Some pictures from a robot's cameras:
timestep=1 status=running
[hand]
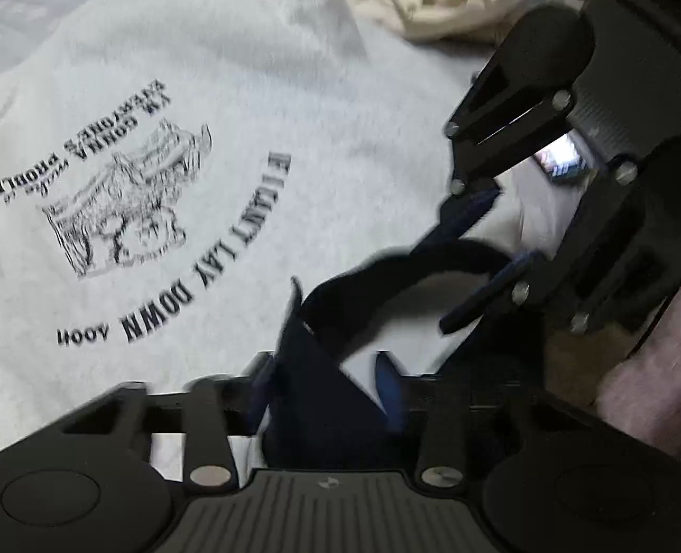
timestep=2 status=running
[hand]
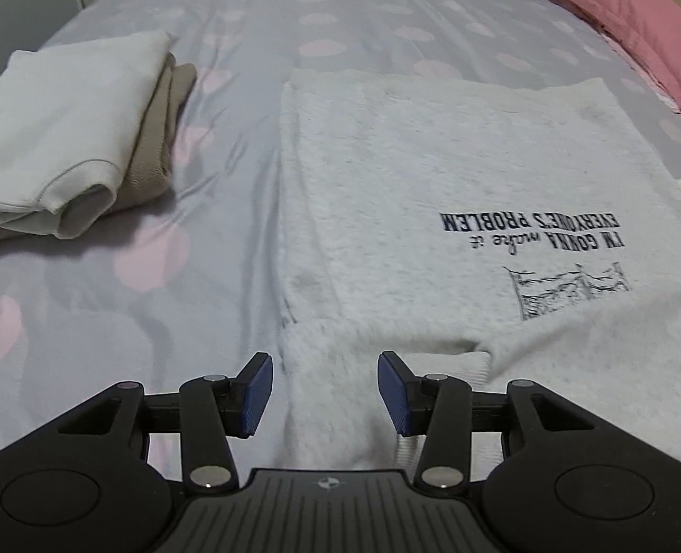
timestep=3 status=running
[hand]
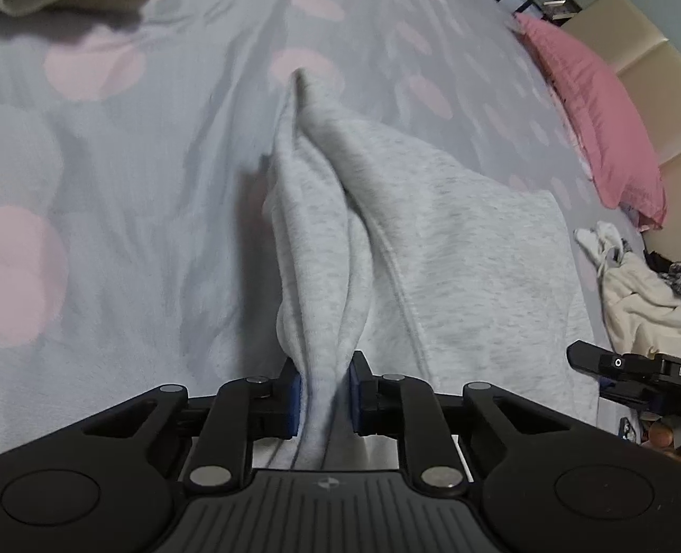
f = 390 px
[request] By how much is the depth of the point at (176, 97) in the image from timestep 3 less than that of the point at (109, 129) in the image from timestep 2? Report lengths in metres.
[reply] 0.054 m
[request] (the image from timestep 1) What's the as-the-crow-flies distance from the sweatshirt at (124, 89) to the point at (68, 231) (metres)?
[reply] About 0.166 m
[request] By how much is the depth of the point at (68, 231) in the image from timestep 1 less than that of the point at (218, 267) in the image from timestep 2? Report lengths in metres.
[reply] 0.075 m
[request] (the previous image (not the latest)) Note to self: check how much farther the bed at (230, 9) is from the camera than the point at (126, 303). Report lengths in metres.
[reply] About 0.381 m
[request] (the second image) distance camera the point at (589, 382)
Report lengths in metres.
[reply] About 0.245 m
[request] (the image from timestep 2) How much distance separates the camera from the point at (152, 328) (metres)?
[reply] About 0.271 m
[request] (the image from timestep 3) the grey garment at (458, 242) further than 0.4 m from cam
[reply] No
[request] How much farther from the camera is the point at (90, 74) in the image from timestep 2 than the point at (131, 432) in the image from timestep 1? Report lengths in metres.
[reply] 0.251 m
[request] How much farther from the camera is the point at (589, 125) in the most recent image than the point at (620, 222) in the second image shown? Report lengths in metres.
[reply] 0.529 m
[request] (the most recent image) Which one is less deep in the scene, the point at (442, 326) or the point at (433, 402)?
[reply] The point at (433, 402)
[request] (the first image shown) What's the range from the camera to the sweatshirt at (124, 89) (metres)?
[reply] About 0.302 m
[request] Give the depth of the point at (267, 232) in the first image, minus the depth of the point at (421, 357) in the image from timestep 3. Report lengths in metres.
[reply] 0.093 m
